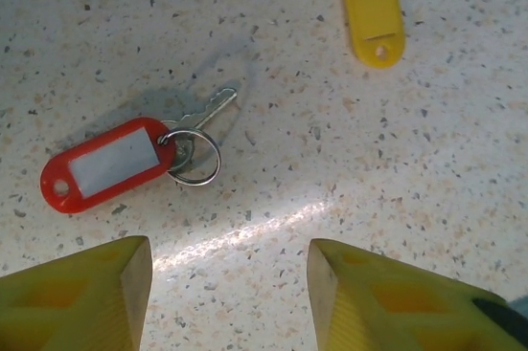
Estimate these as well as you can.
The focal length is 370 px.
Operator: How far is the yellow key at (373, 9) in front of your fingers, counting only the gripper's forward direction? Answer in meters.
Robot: 0.077 meters
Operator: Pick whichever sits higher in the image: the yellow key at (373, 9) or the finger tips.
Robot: the yellow key at (373, 9)
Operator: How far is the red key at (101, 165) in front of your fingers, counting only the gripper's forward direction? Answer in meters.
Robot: 0.042 meters
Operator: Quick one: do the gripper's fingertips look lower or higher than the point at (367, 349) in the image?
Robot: higher
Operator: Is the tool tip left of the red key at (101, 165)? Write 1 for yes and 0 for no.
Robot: 0
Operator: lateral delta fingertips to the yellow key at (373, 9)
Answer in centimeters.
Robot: right 5.3 centimeters
